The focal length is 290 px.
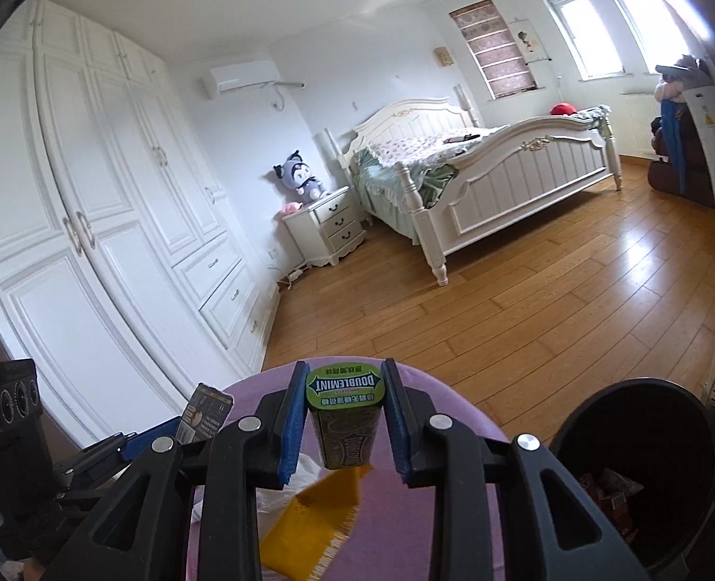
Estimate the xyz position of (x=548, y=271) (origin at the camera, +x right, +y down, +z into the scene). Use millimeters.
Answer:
(954, -98, 1224)

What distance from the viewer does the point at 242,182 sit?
8.178ft

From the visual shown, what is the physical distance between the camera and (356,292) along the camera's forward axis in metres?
2.021

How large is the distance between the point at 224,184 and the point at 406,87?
98.68 inches

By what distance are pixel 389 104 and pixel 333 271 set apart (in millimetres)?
2254

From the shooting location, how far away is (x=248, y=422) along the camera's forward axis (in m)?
0.074

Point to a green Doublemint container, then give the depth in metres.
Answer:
(348, 427), 0.105 metres

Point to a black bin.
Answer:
(588, 408)

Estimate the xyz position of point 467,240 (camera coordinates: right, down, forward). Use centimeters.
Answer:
(62.4, -28.3, 155.0)

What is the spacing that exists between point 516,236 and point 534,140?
2.125 ft

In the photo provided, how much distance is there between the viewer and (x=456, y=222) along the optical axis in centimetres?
150.0

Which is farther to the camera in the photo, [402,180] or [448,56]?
[448,56]

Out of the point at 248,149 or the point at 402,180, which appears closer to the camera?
the point at 402,180

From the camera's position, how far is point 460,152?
54.64 inches

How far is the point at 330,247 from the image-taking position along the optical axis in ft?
8.956

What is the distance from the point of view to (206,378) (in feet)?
3.428

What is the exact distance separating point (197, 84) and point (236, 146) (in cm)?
85.4

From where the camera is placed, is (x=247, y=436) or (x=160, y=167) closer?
(x=247, y=436)

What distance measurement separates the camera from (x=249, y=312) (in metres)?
1.797
